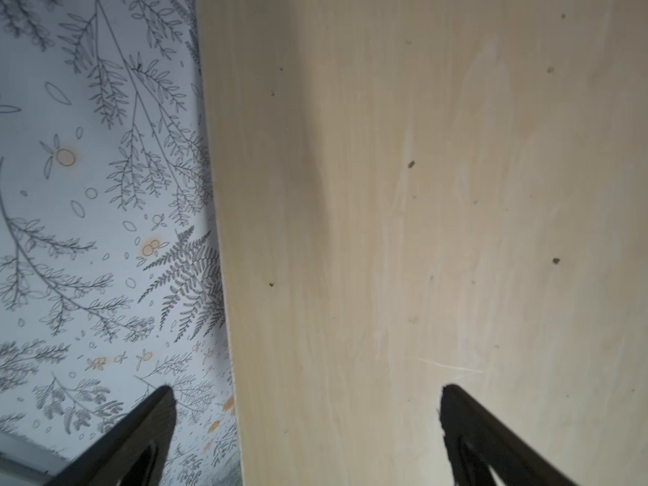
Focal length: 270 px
- From the camera's point of view, is the surface at (586, 270) or the surface at (571, 100) farther away?
[A] the surface at (586, 270)
[B] the surface at (571, 100)
- A
- Give me the depth of the surface at (116, 143).
[A] 15.2 cm
[B] 8.1 cm
[C] 28.4 cm
[D] 53.0 cm
- A
- From where this photo was taken, how far away is the surface at (395, 143)?
[A] 15.3 cm
[B] 31.1 cm
[C] 7.5 cm
- A
- Estimate how far from the lens the surface at (609, 82) is.
[A] 23.0 cm
[B] 13.3 cm
- B
